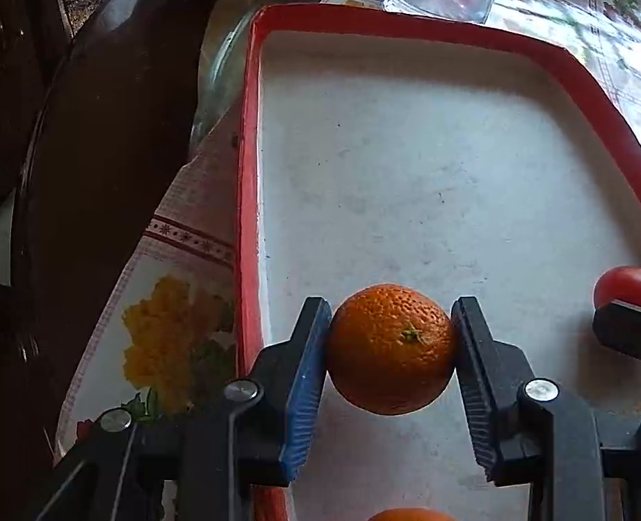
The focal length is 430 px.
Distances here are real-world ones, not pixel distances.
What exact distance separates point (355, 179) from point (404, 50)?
10.4 centimetres

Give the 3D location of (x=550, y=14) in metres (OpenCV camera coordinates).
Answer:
(0.209, -0.225, 0.307)

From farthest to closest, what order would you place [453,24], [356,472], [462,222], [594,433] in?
1. [453,24]
2. [462,222]
3. [356,472]
4. [594,433]

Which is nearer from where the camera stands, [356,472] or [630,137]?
[356,472]

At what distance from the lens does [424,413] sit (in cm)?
13.3

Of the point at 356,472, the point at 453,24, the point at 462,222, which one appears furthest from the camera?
the point at 453,24

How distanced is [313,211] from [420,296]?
0.071 meters

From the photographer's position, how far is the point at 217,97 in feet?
0.680

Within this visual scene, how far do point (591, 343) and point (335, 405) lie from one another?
108 millimetres

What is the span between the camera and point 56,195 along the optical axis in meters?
0.195

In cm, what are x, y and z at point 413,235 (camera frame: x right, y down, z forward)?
(3.7, -1.0, 16.9)

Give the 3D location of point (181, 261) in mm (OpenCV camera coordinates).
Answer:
(-52, 1, 155)

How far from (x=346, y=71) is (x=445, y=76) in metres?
0.061

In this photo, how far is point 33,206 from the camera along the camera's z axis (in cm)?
19.3

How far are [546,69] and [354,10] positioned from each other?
137mm

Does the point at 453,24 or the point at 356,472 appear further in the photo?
the point at 453,24

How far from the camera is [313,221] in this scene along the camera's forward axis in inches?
6.59

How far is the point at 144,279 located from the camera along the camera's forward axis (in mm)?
151

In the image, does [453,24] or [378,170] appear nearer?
[378,170]

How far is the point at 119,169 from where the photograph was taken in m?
0.205

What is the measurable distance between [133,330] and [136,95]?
0.163 m

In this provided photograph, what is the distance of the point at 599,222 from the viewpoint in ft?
0.609

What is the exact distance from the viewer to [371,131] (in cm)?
19.6
